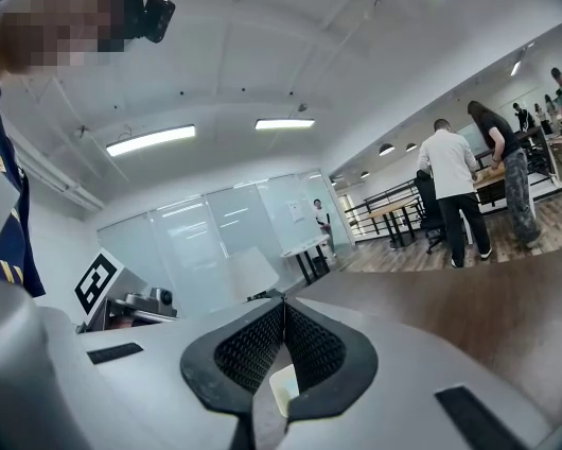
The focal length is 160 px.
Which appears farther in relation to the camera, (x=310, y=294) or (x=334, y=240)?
(x=334, y=240)

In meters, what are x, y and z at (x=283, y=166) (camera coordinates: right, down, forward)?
(0.060, -1.397, 3.663)

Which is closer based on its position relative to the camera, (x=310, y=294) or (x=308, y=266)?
(x=310, y=294)

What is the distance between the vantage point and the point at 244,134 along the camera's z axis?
3.18 metres

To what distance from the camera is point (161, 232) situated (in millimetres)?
2452

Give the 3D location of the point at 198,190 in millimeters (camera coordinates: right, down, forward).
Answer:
(-1563, -646, 2826)

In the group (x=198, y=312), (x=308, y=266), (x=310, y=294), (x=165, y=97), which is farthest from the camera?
(x=308, y=266)

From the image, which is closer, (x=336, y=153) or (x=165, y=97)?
(x=165, y=97)

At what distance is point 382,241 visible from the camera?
3243mm

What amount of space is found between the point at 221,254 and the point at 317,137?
3.87m

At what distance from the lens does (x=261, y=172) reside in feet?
11.18

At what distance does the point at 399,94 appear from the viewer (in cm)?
207.2

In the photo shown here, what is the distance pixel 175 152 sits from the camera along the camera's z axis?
106.43 inches

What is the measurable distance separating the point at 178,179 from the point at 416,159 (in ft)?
26.41

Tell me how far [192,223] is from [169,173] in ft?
3.56

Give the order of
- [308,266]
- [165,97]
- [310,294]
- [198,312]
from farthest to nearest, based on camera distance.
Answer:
[308,266], [198,312], [165,97], [310,294]

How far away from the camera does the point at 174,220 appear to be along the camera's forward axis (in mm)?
2580

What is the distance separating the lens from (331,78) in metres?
2.47

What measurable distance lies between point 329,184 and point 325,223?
1107 mm

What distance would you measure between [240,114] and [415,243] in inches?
155.74

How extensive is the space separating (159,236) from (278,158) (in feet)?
9.76

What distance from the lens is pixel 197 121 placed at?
7.812 ft

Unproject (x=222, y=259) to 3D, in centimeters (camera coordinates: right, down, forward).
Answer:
(-106.7, 62.9, 280.3)
